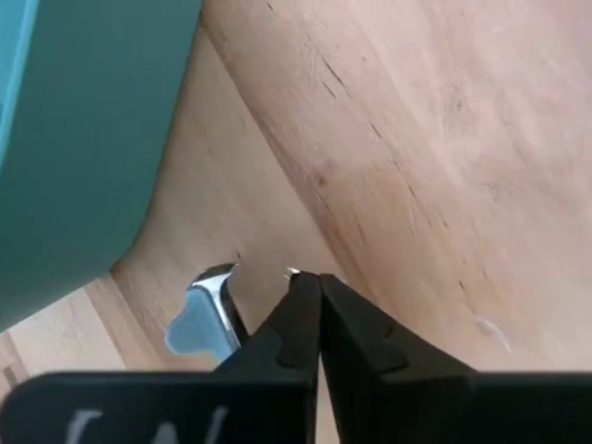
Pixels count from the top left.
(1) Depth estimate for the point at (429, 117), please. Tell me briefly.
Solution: It's 13.2 cm away.
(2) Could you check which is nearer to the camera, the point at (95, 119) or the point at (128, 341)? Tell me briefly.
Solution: The point at (95, 119) is closer.
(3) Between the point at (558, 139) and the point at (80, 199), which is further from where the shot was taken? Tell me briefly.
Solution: The point at (558, 139), I'd say.
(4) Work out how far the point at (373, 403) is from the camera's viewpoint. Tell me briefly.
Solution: 6.2 cm or so.
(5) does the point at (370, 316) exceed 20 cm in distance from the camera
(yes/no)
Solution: no
